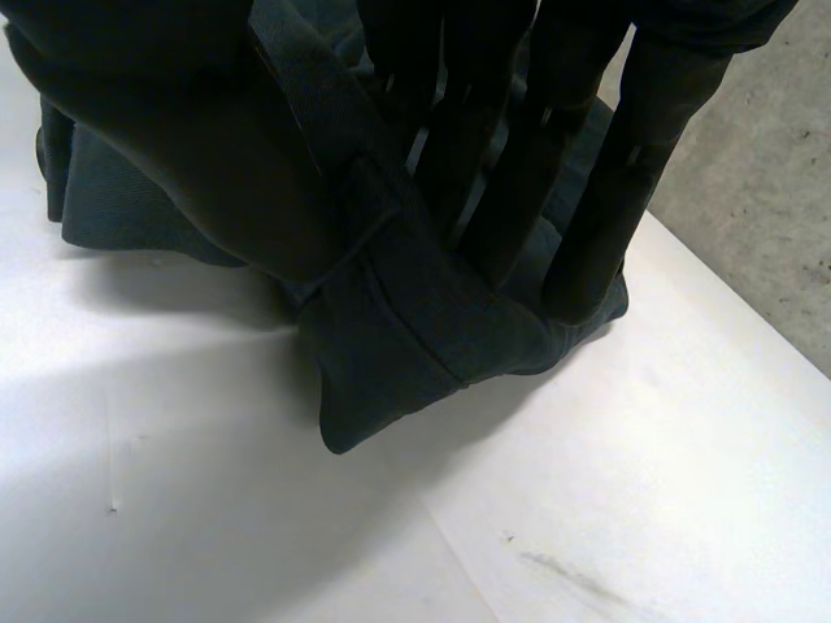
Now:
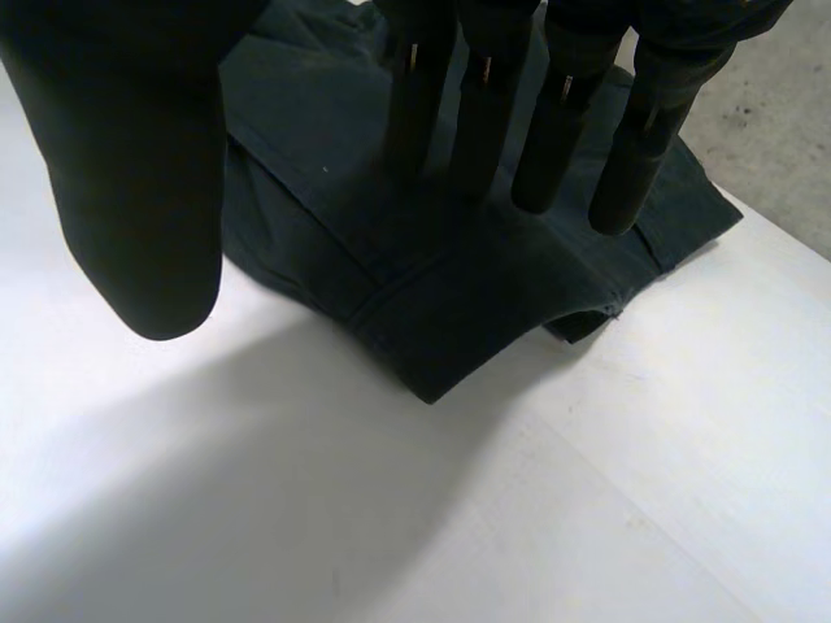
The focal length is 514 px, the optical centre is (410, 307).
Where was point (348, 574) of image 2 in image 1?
out of view
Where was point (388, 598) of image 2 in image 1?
out of view
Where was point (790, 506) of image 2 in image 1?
out of view
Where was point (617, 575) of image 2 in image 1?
out of view
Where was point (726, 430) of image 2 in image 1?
out of view
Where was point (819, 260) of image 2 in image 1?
out of view
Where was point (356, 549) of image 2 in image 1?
out of view
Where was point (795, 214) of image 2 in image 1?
out of view
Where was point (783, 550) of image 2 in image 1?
out of view
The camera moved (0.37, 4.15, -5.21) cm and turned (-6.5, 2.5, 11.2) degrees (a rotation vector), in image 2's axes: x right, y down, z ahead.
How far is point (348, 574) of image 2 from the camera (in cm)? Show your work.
In image 1: out of view, so can't triangulate
Depth: about 13.7 cm
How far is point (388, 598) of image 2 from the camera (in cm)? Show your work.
In image 1: out of view, so can't triangulate
Depth: about 13.6 cm
